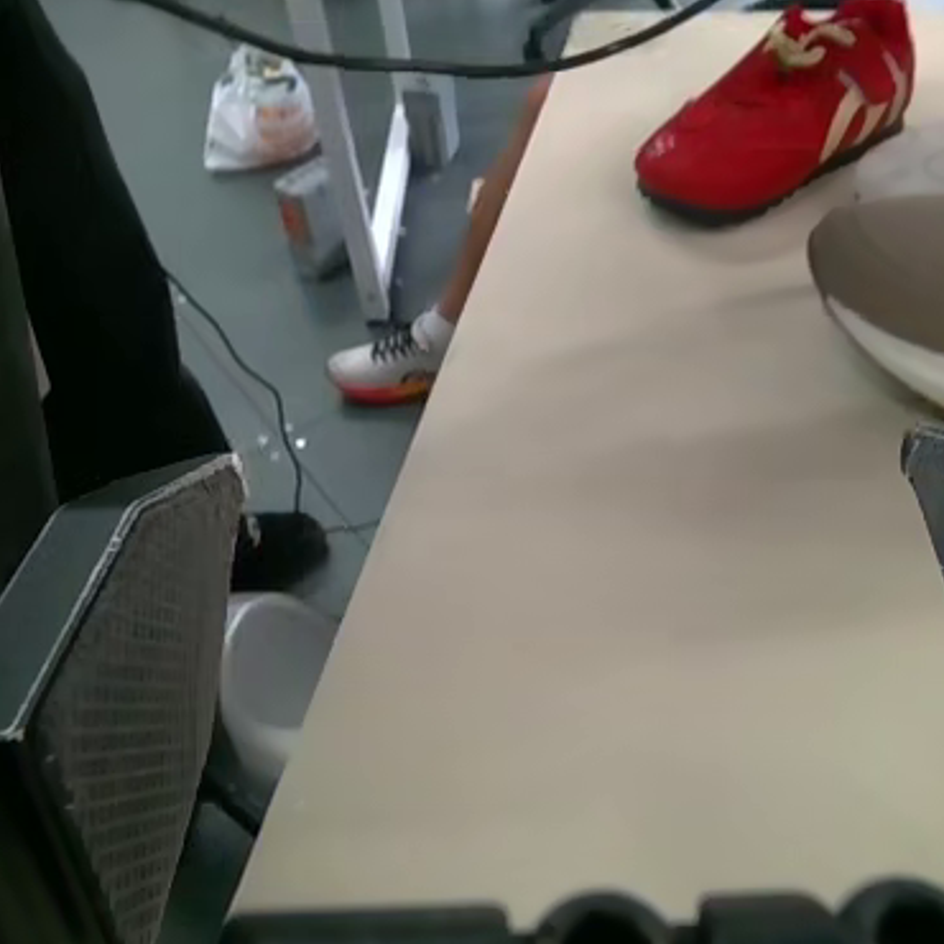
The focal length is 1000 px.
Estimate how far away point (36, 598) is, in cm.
6.8
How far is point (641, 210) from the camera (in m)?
0.493
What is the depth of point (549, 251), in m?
0.476
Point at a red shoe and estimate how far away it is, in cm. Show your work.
Location: (817, 95)
Endpoints: (687, 215), (904, 13)
Apparent size = √((904 − 687)² + (215 − 13)²) = 296 px
Actual size ≈ 14.7 cm
Distance from the camera = focal length × actual size / apparent size = 1000 × 14.7 / 296 = 49.7 cm
